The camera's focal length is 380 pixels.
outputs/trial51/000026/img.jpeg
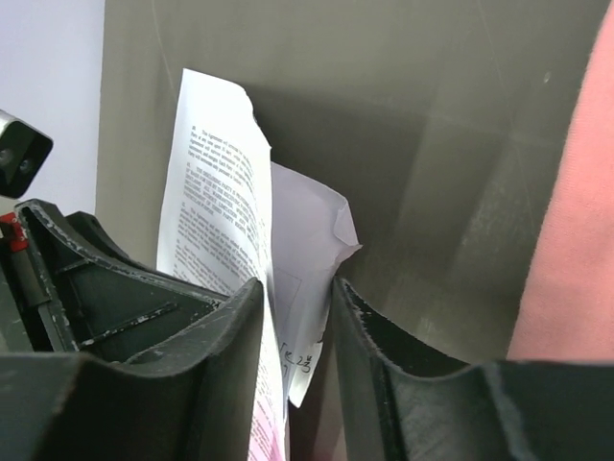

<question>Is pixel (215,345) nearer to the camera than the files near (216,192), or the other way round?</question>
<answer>pixel (215,345)</answer>
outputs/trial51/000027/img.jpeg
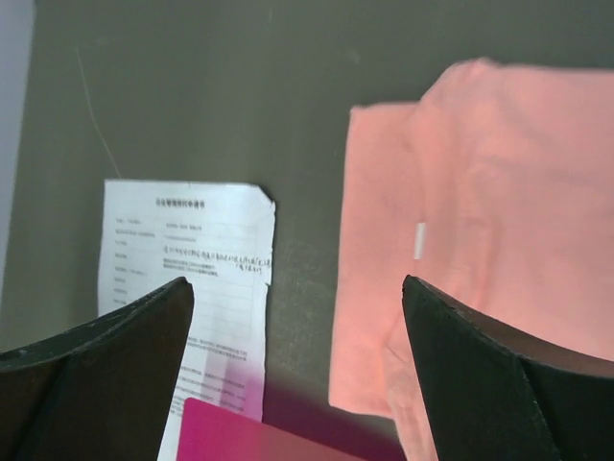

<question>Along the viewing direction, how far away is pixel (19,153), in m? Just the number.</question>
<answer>0.463</answer>
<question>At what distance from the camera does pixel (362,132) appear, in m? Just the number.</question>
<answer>0.268</answer>
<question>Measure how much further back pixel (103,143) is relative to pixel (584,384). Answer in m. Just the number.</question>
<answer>0.342</answer>
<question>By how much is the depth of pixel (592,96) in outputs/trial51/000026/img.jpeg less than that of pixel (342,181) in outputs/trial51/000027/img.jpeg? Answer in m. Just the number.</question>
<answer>0.184</answer>
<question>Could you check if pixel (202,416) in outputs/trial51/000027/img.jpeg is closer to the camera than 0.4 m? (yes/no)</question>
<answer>Yes</answer>
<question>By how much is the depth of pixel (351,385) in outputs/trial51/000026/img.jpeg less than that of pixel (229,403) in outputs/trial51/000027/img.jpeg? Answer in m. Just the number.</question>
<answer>0.231</answer>
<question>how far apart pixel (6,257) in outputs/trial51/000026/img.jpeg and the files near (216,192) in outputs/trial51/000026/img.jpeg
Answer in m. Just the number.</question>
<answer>0.108</answer>
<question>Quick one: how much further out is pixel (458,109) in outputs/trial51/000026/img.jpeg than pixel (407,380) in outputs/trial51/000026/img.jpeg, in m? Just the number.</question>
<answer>0.079</answer>
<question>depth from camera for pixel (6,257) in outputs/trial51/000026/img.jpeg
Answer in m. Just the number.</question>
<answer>0.176</answer>
